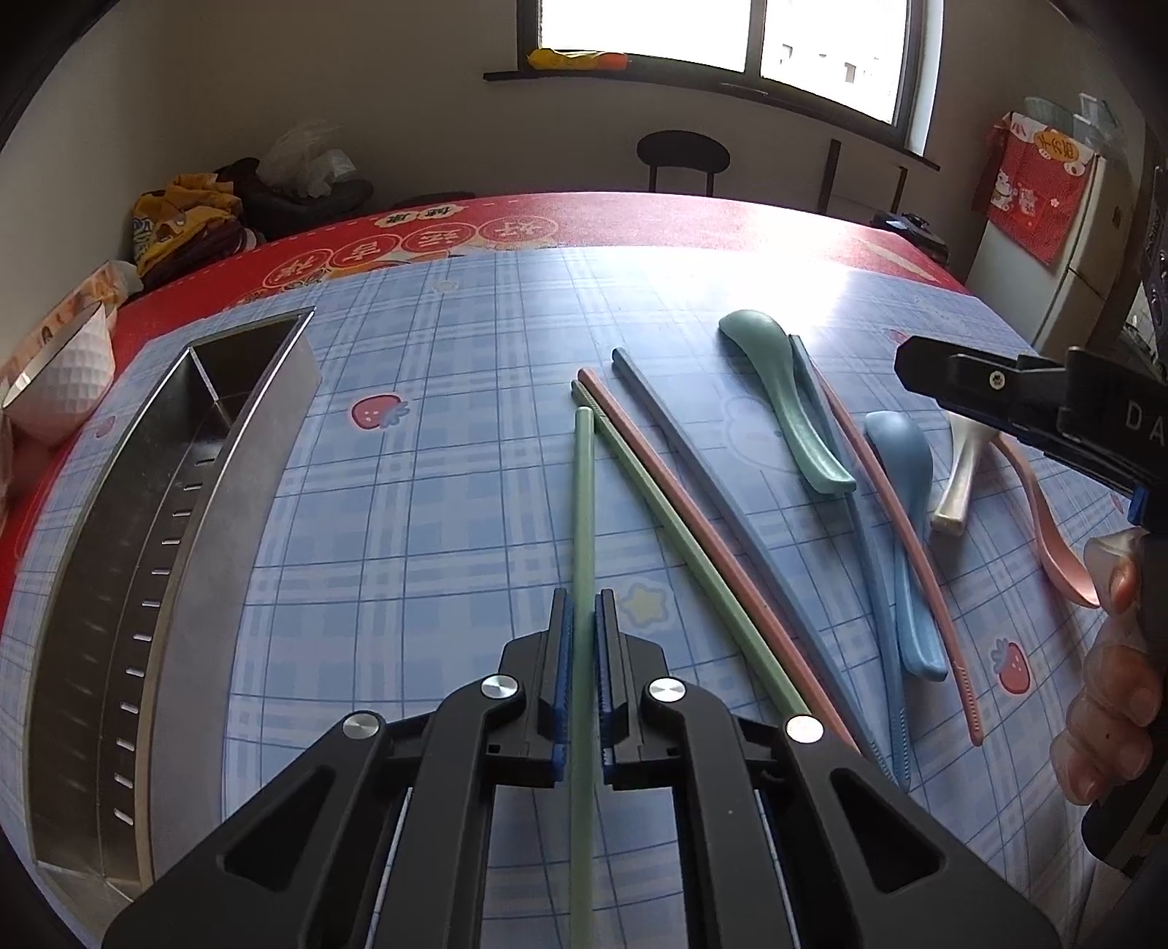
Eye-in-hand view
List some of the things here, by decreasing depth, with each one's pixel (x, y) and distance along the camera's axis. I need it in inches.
1. black chair: [692, 150], 35.1 in
2. black chair: [272, 213], 24.6 in
3. green spoon: [766, 345], 8.2 in
4. blue spoon: [902, 449], 6.4 in
5. white spoon: [950, 504], 5.8 in

